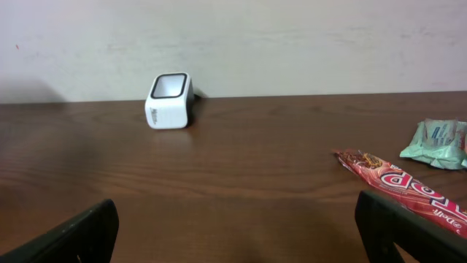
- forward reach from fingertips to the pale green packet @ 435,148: 22.1 cm
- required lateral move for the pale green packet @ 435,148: right
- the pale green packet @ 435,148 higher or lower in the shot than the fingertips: higher
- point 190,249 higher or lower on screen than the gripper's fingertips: lower
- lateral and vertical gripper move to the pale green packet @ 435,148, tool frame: right: 28.7 cm, down: 9.0 cm
